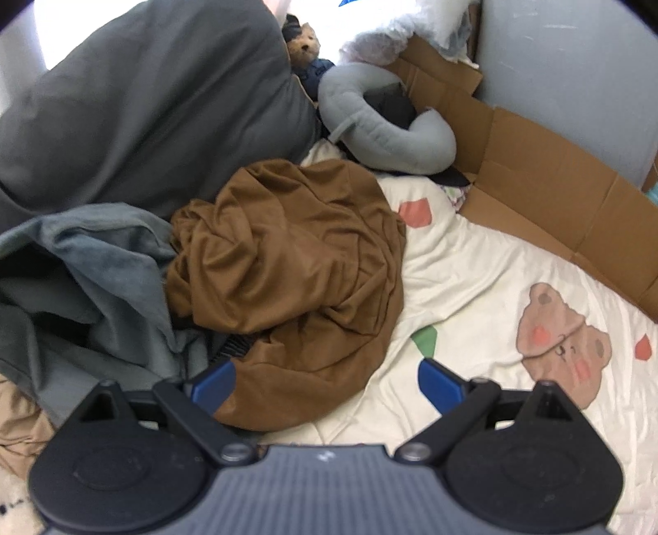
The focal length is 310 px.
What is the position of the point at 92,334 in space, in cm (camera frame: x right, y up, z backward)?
(-27.9, -5.6, -27.5)

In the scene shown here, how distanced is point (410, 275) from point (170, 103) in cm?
43.3

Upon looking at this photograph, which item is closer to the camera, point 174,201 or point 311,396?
point 311,396

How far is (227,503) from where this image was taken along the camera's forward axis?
41 mm

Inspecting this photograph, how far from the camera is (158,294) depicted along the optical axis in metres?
0.264

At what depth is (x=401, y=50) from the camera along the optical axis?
48.5cm

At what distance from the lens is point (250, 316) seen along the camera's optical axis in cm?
31.4

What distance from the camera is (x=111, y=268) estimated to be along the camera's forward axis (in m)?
0.215

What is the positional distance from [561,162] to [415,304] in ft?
1.532

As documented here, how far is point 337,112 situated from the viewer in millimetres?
460

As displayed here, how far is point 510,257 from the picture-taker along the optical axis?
0.466 meters

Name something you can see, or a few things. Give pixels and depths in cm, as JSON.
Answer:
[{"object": "crumpled brown garment", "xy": [288, 280], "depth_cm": 32.7}, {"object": "cream bear-print bedsheet", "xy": [473, 288], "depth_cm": 43.8}, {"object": "dark grey pillow", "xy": [156, 103], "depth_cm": 29.3}, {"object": "teddy bear", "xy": [304, 45], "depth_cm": 46.2}]

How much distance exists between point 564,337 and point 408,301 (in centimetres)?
28.5

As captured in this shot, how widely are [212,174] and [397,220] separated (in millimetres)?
304

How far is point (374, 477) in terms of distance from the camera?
0.049 meters

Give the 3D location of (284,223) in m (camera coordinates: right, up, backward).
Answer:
(-0.053, 0.082, -0.370)

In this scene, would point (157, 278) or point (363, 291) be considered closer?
point (157, 278)

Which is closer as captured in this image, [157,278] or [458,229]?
[157,278]
